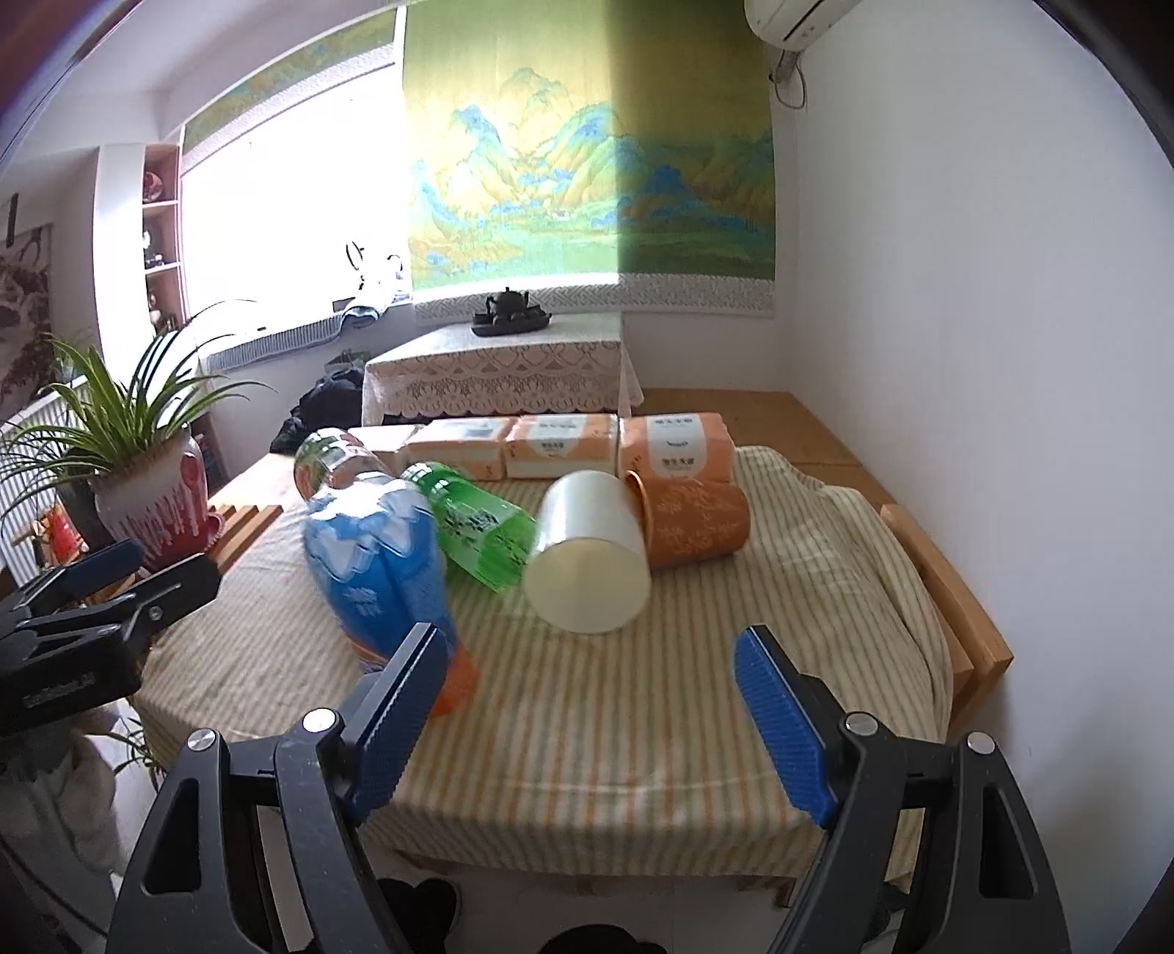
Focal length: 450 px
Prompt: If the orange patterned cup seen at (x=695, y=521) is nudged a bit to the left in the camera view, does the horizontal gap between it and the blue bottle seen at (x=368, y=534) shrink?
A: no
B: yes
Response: B

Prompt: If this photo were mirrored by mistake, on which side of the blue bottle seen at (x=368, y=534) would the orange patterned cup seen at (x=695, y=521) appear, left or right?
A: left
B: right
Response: A

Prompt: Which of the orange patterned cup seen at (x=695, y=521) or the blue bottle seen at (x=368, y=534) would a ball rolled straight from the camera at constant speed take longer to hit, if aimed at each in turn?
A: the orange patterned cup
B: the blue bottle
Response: A

